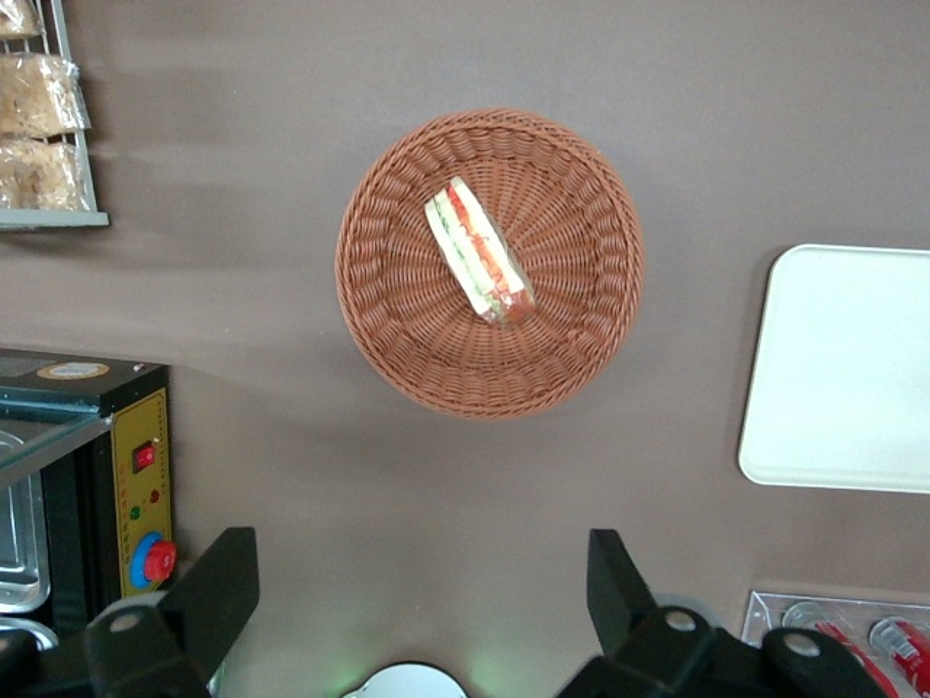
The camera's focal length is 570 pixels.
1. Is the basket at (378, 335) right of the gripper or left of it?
Left
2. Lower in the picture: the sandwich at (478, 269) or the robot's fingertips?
The robot's fingertips
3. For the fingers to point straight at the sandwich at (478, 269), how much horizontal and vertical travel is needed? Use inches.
Right by 0.9 in and up by 2.8 in
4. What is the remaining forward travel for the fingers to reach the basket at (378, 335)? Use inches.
16.3 in
